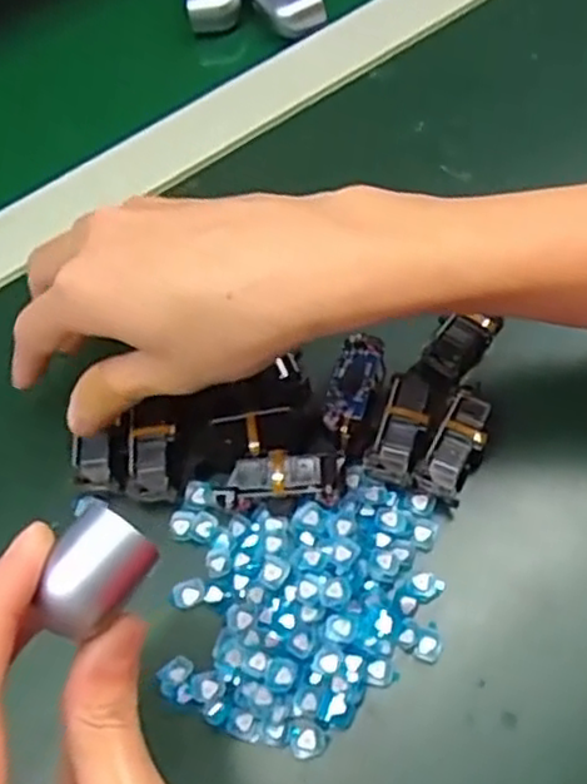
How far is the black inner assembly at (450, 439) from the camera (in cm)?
35.7
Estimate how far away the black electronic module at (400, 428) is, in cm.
35.9
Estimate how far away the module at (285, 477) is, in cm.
34.8
